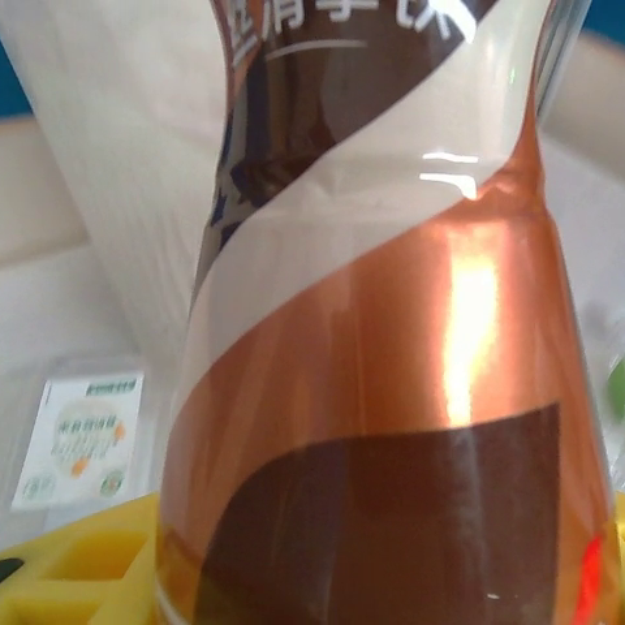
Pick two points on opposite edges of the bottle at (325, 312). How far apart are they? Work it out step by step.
Actual size: about 4.8 cm
Edges: (192, 312), (572, 312)
Size in the image = 572 - 192 = 380 px
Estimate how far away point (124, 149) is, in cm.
23.6
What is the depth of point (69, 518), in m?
0.275
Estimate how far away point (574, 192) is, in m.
0.679
